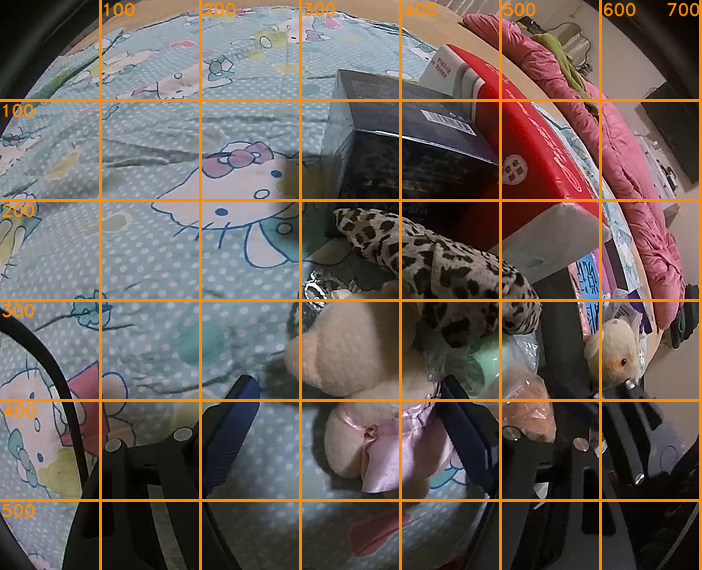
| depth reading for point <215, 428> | 7.2 cm |
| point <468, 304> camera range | 6.9 cm |
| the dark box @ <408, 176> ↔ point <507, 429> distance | 10.7 cm |
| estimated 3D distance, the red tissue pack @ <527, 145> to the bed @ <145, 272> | 18.9 cm |
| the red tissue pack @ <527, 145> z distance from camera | 8.9 cm |
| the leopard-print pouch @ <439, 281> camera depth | 7.5 cm |
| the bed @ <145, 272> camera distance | 9.8 cm |
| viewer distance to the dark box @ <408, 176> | 10.6 cm |
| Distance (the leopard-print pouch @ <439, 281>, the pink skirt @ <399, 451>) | 6.3 cm |
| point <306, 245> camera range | 13.3 cm |
